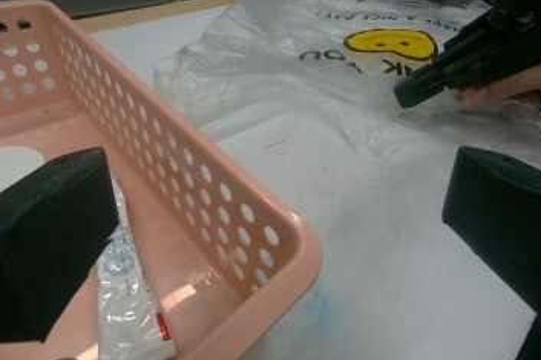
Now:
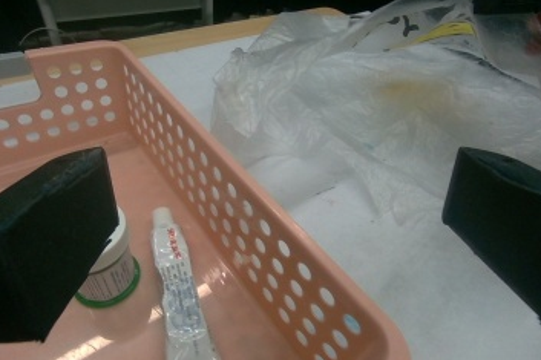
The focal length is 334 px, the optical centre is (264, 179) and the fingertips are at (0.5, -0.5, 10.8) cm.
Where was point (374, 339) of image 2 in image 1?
[288, 243]
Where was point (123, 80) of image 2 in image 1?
[56, 42]
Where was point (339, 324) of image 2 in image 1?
[263, 241]
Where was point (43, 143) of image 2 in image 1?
out of view
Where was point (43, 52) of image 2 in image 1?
out of view
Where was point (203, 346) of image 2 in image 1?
[136, 288]
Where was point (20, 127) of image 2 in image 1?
out of view
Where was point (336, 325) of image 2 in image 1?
[261, 244]
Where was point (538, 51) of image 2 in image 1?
out of view
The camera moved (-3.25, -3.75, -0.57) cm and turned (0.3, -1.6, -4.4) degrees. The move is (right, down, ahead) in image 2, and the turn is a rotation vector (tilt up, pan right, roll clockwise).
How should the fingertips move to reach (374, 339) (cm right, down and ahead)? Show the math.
In image 1: (288, 243)
Lens distortion: small
With the camera's turn undone = (288, 243) rotated by (-0.3, 1.6, 4.4) degrees = (292, 247)
Parallax in y = 247 − 339 = -92 px
Pixels from centre = 247 − 179 = 68 px
Depth = (focal length × move down − pixels from centre × move ahead) ÷ parallax = (334 × (-3.75) − 68 × (-0.57)) ÷ (-92) = (-1252.5 − (-38.76)) ÷ (-92) = -1213.74 ÷ (-92) = 13.2 cm
Right of the camera = (x − centre x) × depth ÷ focal length = (374 − 264) × 13.2 ÷ 334 = 4.3 cm
Down from the camera = (y − centre y) × depth ÷ focal length = (339 − 179) × 13.2 ÷ 334 = 6.3 cm
Offset = (right, down, depth) − fingertips = (4.3, 6.3, 13.2) − (0.5, -0.5, 10.8) = (3.8, 6.8, 2.4) cm
Is that point where the fingertips would close? no
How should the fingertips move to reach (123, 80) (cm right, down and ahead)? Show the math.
In image 1: (56, 42)
Lens distortion: small
With the camera's turn undone = (56, 42) rotated by (-0.3, 1.6, 4.4) degrees = (80, 31)
Parallax in y = 31 − 80 = -49 px
Pixels from centre = 31 − 179 = -148 px
Depth = (focal length × move down − pixels from centre × move ahead) ÷ parallax = (334 × (-3.75) − (-148) × (-0.57)) ÷ (-49) = (-1252.5 − 84.36) ÷ (-49) = -1336.86 ÷ (-49) = 27.3 cm
Right of the camera = (x − centre x) × depth ÷ focal length = (123 − 264) × 27.3 ÷ 334 = -11.5 cm
Down from the camera = (y − centre y) × depth ÷ focal length = (80 − 179) × 27.3 ÷ 334 = -8.1 cm
Offset = (right, down, depth) − fingertips = (-11.5, -8.1, 27.3) − (0.5, -0.5, 10.8) = (-12.0, -7.6, 16.5) cm
Is that point where the fingertips would close? no
